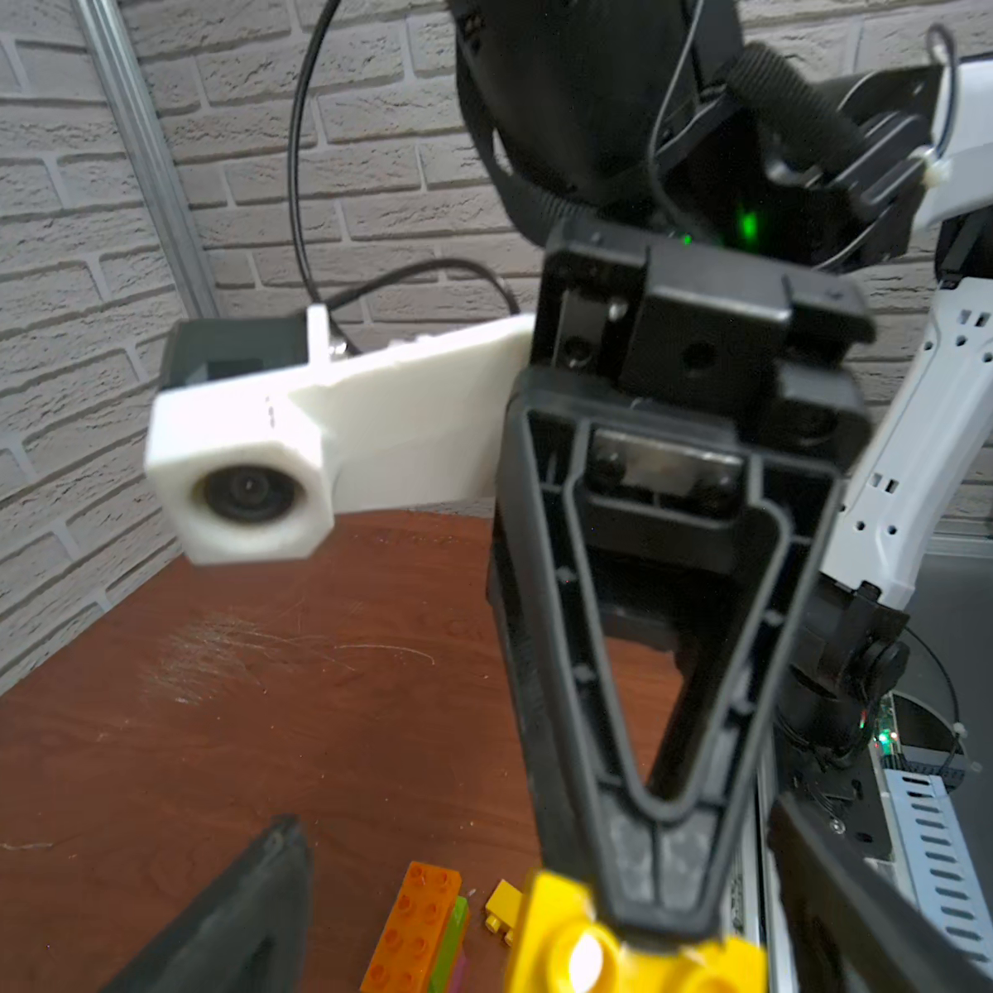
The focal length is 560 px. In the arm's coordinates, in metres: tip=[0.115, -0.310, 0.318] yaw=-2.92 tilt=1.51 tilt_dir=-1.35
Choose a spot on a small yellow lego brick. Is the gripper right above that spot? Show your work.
Small yellow lego brick: at (568, 957)
Going straight down, the gripper lands at: (547, 827)
Error right in the picture ~ 0.003 m
Error up in the picture ~ -0.022 m
Picture right, in the arm's axes = (cos(yaw), sin(yaw)) = (cos(-2.92), sin(-2.92)) = (-0.976, -0.220)
Picture up, in the arm's axes = (-sin(yaw), cos(yaw)) = (0.220, -0.976)
Move = error right * picture right + error up * picture up = 0.003 * (-0.976, -0.220) + (-0.022) * (0.220, -0.976) = (-0.008, 0.021) m
Target = tip + move = (0.115, -0.310) + (-0.008, 0.021) = (0.107, -0.289) m
Distance to move = sqrt((-0.008)**2 + 0.021**2) = 0.022 m
Lined up (within 0.02 m)? 0.022 >= 0.02, so no
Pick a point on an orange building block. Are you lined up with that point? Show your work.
Orange building block: at (413, 933)
Going straight down, the gripper lands at: (547, 827)
Error right in the picture ~ -0.096 m
Error up in the picture ~ 0.097 m, ignoring height (the point only appears below the landing spot because of the viewpoint)
Picture right, in the arm's axes = (cos(yaw), sin(yaw)) = (cos(-2.92), sin(-2.92)) = (-0.976, -0.220)
Picture up, in the arm's axes = (-sin(yaw), cos(yaw)) = (0.220, -0.976)
Move = error right * picture right + error up * picture up = -0.096 * (-0.976, -0.220) + 0.097 * (0.220, -0.976) = (0.115, -0.074) m
Target = tip + move = (0.115, -0.310) + (0.115, -0.074) = (0.230, -0.384) m
Distance to move = sqrt(0.115**2 + (-0.074)**2) = 0.137 m
Lined up (within 0.02 m)? 0.137 >= 0.02, so no
